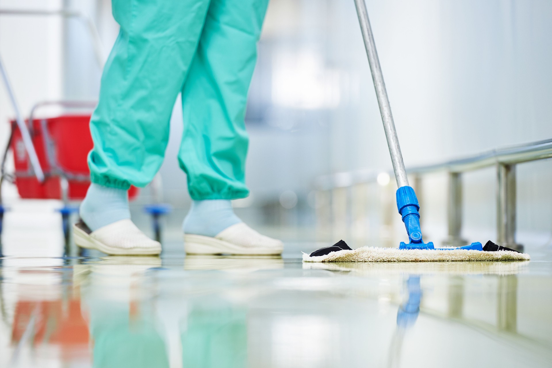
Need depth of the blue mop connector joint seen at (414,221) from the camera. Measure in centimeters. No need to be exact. Depth: 178 centimeters.
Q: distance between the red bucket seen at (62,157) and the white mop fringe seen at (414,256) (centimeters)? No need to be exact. Around 178 centimeters.
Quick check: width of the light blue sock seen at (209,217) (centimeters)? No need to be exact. Around 9 centimeters, I'd say.
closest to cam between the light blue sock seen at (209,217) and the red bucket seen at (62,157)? Looks like the light blue sock.
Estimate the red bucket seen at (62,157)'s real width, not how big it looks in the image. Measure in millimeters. I'd say 330 millimeters.
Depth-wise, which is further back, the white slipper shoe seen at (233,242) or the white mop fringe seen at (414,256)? The white slipper shoe is the more distant one.
